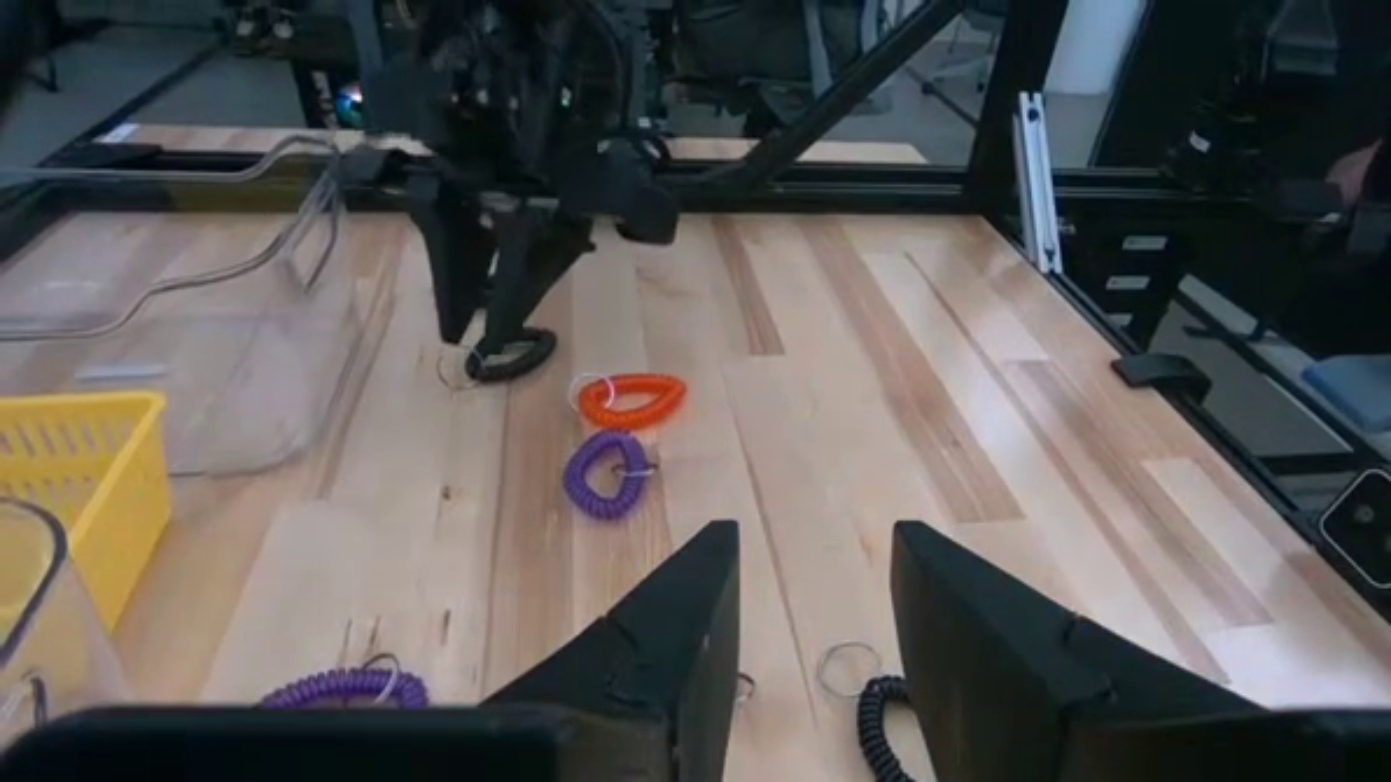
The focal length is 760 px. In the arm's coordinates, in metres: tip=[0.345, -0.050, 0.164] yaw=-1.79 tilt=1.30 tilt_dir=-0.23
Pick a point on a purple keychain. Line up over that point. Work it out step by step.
Purple keychain: at (603, 505)
Where the gripper would land: below the picture
Offset right in the picture ≈ -0.077 m
Offset up in the picture ≈ 0.196 m
Picture right, in the arm's axes = (cos(yaw), sin(yaw)) = (cos(-1.79), sin(-1.79)) = (-0.217, -0.976)
Picture up, in the arm's axes = (-sin(yaw), cos(yaw)) = (0.976, -0.217)
Move = offset right * picture right + offset up * picture up = -0.077 * (-0.217, -0.976) + 0.196 * (0.976, -0.217) = (0.208, 0.033) m
Target = tip + move = (0.345, -0.050) + (0.208, 0.033) = (0.553, -0.017) m
Distance to move = sqrt(0.208^2 + 0.033^2) = 0.211 m
Lined up before moving (within 0.02 m)? 0.211 >= 0.02, so no
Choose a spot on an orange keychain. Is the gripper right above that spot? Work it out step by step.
Orange keychain: at (631, 383)
Where the gripper would land: below the picture
Offset right in the picture ≈ -0.076 m
Offset up in the picture ≈ 0.289 m
Picture right, in the arm's axes = (cos(yaw), sin(yaw)) = (cos(-1.79), sin(-1.79)) = (-0.217, -0.976)
Picture up, in the arm's axes = (-sin(yaw), cos(yaw)) = (0.976, -0.217)
Move = offset right * picture right + offset up * picture up = -0.076 * (-0.217, -0.976) + 0.289 * (0.976, -0.217) = (0.299, 0.011) m
Target = tip + move = (0.345, -0.050) + (0.299, 0.011) = (0.644, -0.039) m
Distance to move = sqrt(0.299^2 + 0.011^2) = 0.299 m
Lined up (within 0.02 m)? 0.299 >= 0.02, so no
